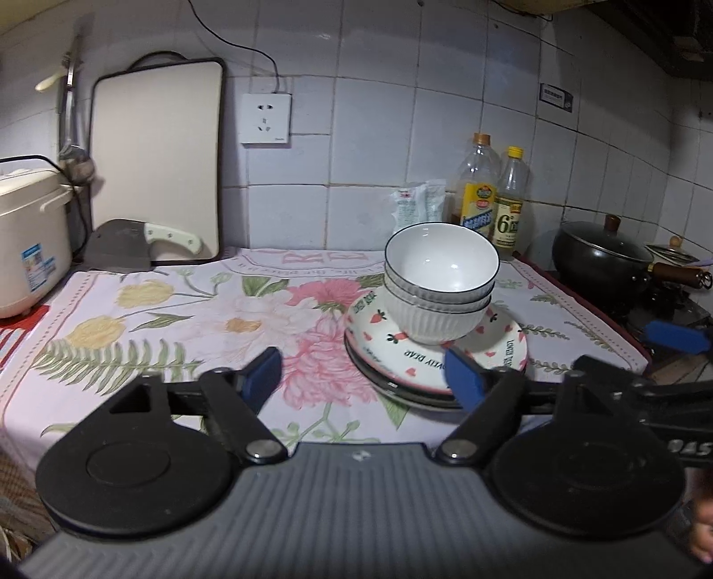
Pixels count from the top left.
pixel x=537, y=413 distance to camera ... 0.086 m
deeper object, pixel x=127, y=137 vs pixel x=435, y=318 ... pixel x=127, y=137
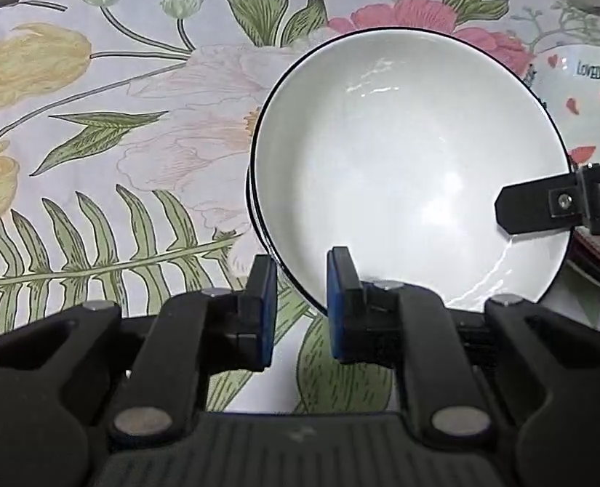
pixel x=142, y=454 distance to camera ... 0.059 m
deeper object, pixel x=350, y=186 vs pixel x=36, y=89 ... pixel x=36, y=89
